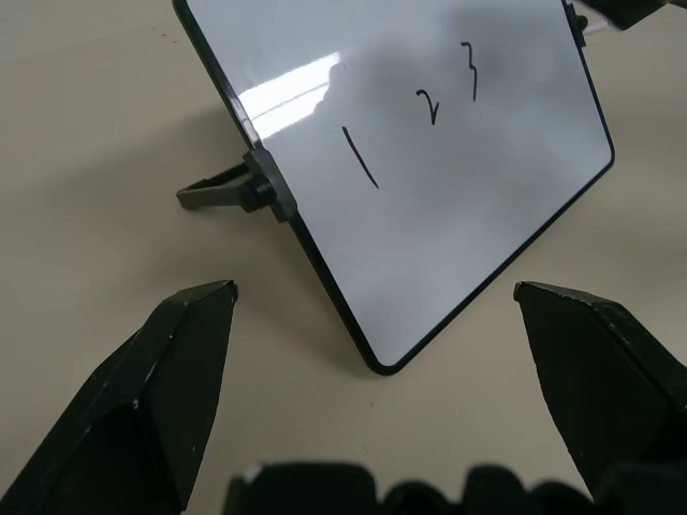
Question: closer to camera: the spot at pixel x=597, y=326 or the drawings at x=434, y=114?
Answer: The spot at pixel x=597, y=326

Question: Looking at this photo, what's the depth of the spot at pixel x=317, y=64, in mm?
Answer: 184 millimetres

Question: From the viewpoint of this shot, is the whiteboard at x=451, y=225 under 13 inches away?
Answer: Yes

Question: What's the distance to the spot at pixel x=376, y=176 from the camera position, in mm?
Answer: 199 millimetres

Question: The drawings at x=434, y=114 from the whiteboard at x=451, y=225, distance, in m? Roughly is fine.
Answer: 0.06 metres

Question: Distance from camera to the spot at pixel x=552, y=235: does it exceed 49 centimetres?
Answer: No

